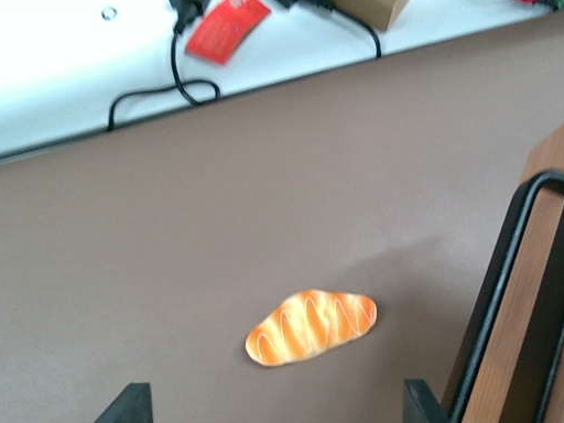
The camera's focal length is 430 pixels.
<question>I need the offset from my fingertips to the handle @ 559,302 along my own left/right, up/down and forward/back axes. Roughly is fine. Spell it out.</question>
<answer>thirteen centimetres to the right, one centimetre up, three centimetres forward</answer>
